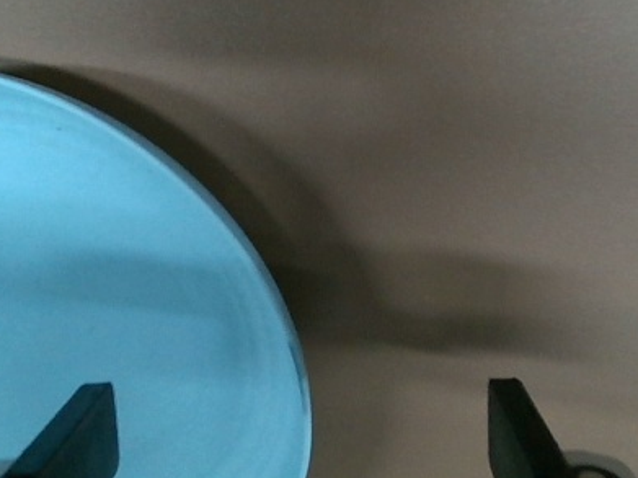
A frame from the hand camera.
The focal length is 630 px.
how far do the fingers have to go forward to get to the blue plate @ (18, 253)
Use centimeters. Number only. 3.9
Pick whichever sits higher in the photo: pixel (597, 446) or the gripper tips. the gripper tips
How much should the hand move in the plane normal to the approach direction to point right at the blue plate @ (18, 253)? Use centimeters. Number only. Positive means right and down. -9.3, -2.5
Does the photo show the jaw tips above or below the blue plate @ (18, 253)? below
